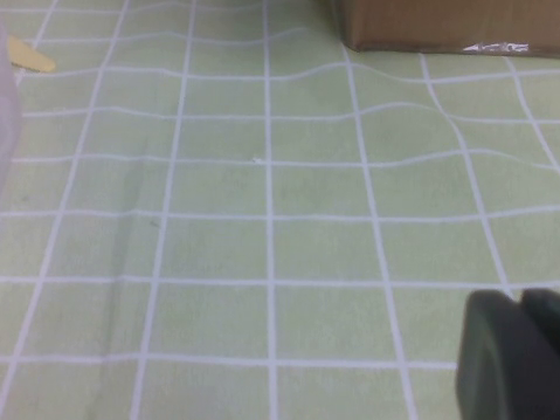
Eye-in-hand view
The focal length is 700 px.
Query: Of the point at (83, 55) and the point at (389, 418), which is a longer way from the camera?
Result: The point at (83, 55)
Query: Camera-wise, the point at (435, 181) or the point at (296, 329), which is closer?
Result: The point at (296, 329)
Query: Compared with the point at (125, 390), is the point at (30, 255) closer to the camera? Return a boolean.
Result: False
